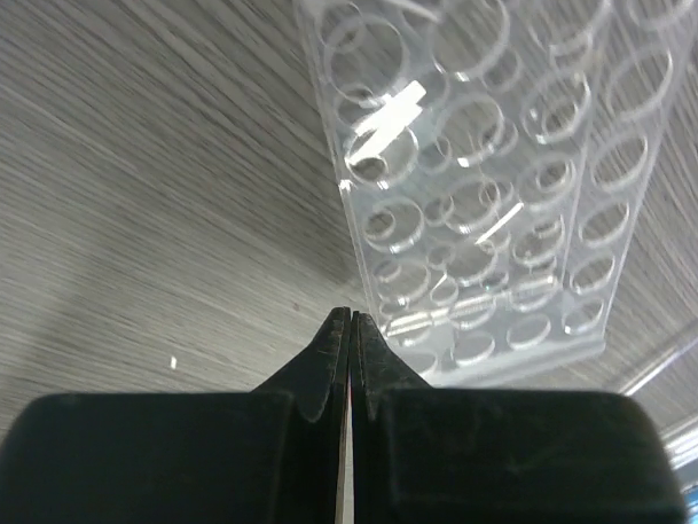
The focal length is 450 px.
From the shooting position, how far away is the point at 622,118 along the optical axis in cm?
13.7

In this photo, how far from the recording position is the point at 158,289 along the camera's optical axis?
0.146 m

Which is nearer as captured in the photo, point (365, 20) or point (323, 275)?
point (365, 20)

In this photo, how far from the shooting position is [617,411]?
34 mm

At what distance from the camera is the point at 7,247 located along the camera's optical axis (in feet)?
0.414

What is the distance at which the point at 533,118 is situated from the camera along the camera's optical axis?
0.430 ft

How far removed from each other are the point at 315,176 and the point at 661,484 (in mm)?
112

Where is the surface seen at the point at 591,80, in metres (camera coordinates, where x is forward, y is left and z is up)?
(0.127, -0.069, 0.052)

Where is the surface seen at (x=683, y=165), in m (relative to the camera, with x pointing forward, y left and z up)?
(0.154, -0.117, 0.034)

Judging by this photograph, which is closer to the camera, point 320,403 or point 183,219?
point 320,403

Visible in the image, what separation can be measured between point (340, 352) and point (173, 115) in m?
0.071

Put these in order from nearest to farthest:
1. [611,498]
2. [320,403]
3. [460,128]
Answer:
1. [611,498]
2. [320,403]
3. [460,128]

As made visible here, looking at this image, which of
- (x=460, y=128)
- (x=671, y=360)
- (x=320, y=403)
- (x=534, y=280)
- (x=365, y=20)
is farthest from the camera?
(x=671, y=360)

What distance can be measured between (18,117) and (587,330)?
224 millimetres

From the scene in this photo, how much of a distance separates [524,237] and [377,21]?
92 millimetres

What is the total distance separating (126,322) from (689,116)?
197 millimetres

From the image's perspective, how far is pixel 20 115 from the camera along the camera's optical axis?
0.346ft

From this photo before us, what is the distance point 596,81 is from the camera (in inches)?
5.01

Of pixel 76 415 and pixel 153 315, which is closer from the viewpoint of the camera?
pixel 76 415

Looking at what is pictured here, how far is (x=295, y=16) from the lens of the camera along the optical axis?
103 millimetres

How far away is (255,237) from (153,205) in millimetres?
30

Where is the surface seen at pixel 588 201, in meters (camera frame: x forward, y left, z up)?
(0.156, -0.084, 0.021)

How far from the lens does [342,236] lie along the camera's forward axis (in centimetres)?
14.6
